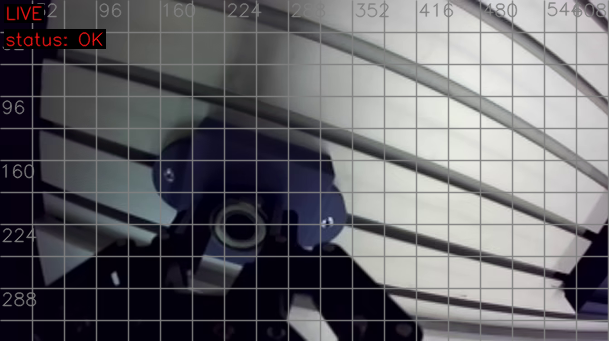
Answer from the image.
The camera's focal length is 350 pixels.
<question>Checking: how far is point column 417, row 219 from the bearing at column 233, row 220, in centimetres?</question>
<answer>12.0 cm.</answer>
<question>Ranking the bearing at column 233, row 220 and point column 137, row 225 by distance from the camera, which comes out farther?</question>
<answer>Point column 137, row 225.</answer>
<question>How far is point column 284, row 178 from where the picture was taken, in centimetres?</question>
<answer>17.8 cm.</answer>
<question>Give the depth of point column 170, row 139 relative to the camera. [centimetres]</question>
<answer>19.3 cm.</answer>
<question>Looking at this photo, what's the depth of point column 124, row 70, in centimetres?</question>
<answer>17.8 cm.</answer>
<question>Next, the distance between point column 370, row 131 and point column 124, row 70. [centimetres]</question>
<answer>14.8 cm.</answer>
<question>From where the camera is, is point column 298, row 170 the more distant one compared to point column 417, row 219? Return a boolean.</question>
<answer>False</answer>
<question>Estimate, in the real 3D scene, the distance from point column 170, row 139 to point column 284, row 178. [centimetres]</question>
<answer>7.3 cm.</answer>
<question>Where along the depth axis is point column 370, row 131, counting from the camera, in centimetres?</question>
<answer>19.2 cm.</answer>
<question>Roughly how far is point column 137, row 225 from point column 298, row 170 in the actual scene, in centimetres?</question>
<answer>12.8 cm.</answer>
